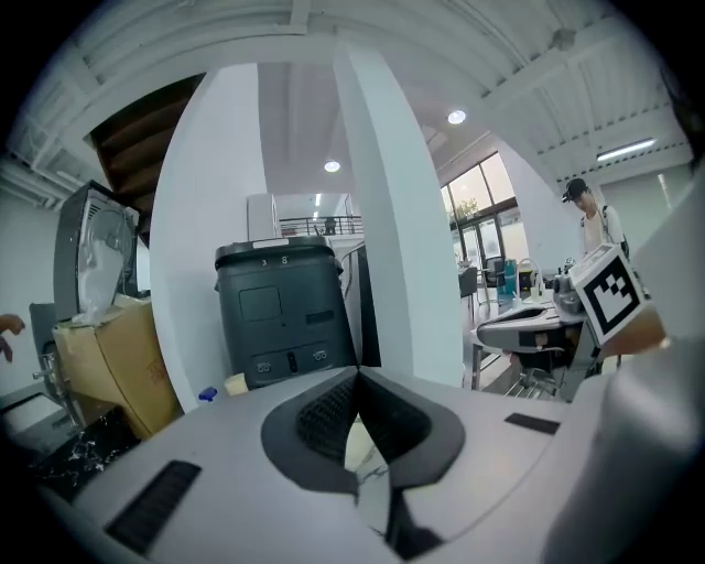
From this vantage point, how far off is the surface at <399, 283>?
[A] 450 mm [B] 288 mm

A

I need to know: is the surface at <242, 268> over 280 mm from the camera?
[A] No [B] Yes

B

Compute the depth of the surface at <332, 139> in camera coordinates.
[A] 1140 mm [B] 1668 mm [C] 3568 mm [D] 2439 mm

C

